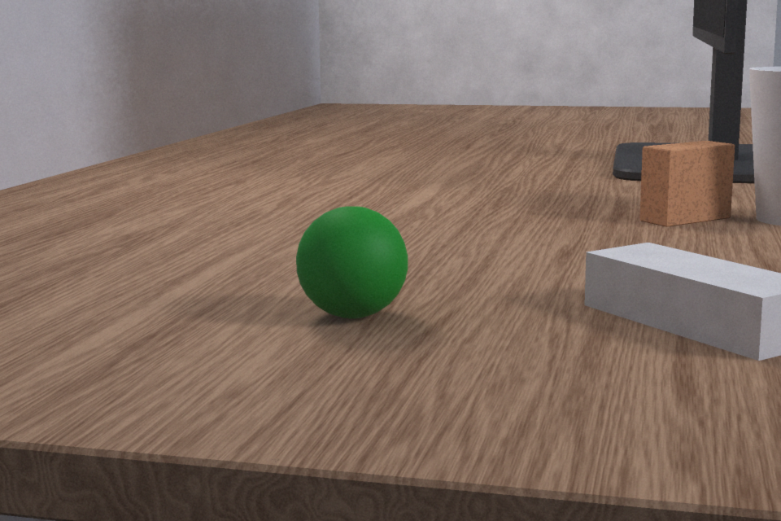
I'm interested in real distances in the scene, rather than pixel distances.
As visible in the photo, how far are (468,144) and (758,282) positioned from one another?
800mm

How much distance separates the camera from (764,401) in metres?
0.45

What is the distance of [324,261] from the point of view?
0.55 m

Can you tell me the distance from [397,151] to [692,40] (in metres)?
0.70

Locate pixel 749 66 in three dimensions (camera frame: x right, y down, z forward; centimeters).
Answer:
(54.7, -29.6, 171.7)

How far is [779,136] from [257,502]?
53.5 cm

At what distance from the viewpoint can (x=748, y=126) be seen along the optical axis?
1465 mm

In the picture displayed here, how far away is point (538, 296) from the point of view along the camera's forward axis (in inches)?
24.14

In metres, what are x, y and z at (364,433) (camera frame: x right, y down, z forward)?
(-0.010, 0.064, 0.418)

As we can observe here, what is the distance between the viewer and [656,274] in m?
0.55

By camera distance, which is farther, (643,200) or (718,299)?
(643,200)

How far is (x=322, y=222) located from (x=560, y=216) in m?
0.33

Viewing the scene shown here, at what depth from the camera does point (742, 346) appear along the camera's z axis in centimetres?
50.6

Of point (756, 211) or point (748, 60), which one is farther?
point (748, 60)

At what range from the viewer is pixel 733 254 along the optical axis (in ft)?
2.34

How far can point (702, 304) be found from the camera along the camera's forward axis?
523 mm

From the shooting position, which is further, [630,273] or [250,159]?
[250,159]

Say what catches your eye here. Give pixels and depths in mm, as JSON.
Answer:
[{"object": "block", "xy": [689, 296], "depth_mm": 530}, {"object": "ball", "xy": [351, 262], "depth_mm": 543}]
